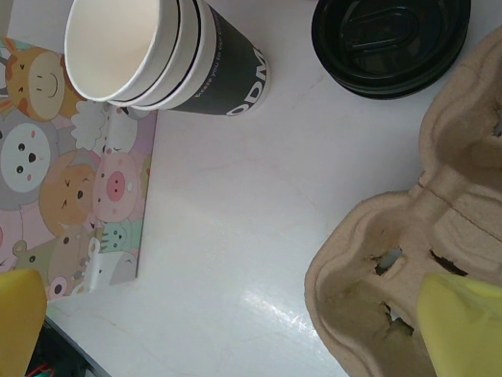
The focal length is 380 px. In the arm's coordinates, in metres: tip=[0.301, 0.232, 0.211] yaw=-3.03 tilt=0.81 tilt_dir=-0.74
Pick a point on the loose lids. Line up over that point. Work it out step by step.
Loose lids: at (391, 20)
Spot straight below the gripper: (378, 237)
Offset right in the picture: about 0.008 m
Offset up in the picture: about 0.137 m
Picture right, in the arm's axes = (cos(yaw), sin(yaw)) = (cos(-3.03), sin(-3.03)) = (-0.994, -0.111)
Picture up, in the arm's axes = (-sin(yaw), cos(yaw)) = (0.111, -0.994)
Move = offset right * picture right + offset up * picture up = 0.008 * (-0.994, -0.111) + 0.137 * (0.111, -0.994) = (0.007, -0.137) m
Goal = tip + move = (0.301, 0.232) + (0.007, -0.137) = (0.308, 0.095) m
Distance to move = sqrt(0.007^2 + (-0.137)^2) = 0.137 m
Lined up to begin with (within 0.02 m)? 0.137 >= 0.02, so no
